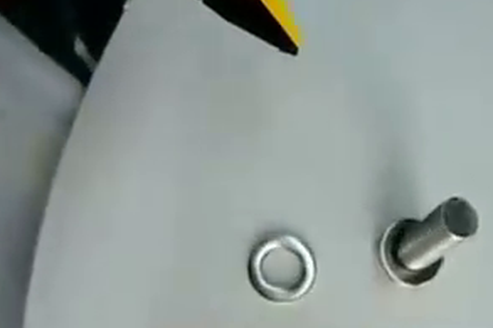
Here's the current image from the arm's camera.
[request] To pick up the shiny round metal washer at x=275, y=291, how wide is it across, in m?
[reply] 0.035 m
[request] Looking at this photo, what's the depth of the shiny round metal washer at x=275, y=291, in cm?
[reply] 18.1 cm
